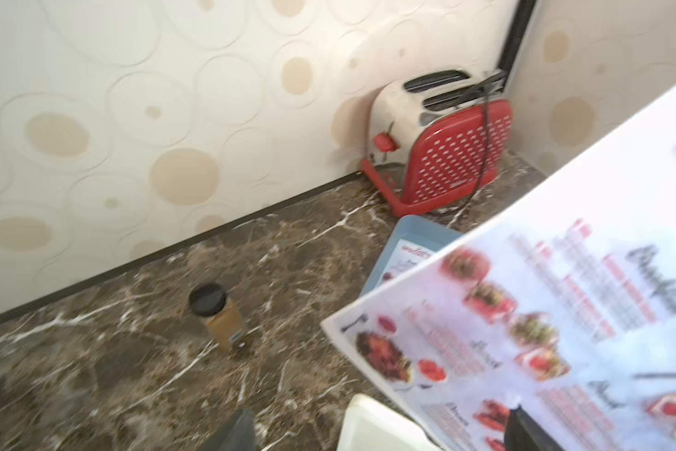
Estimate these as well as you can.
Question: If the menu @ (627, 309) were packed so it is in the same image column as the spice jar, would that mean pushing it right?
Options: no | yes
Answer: no

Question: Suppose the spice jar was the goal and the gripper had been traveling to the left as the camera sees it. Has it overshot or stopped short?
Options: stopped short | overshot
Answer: stopped short

